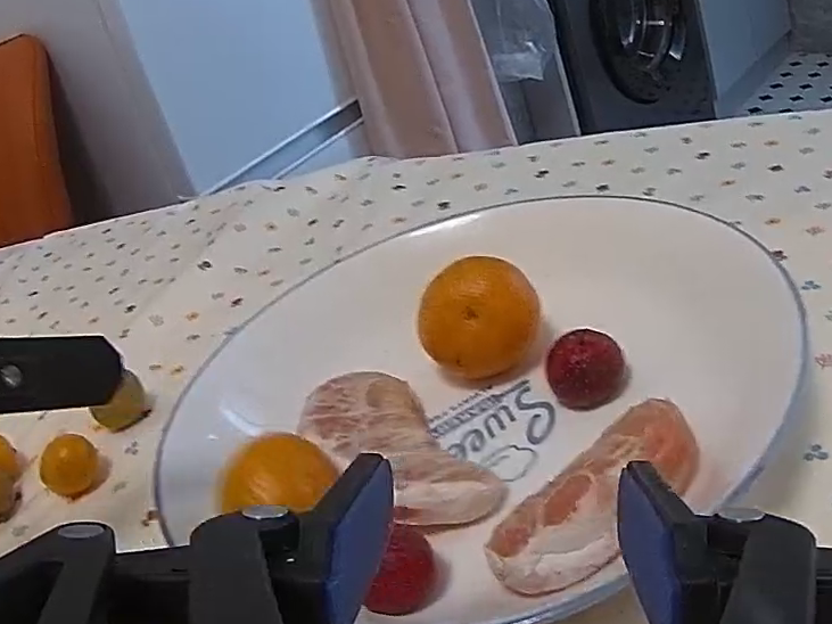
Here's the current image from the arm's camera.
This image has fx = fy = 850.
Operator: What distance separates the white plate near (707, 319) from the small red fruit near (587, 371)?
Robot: 4.3cm
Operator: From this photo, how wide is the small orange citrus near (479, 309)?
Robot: 4.3cm
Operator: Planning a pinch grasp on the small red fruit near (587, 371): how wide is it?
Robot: 2.5cm
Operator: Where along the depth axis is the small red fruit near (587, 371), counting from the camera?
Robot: 26.5cm
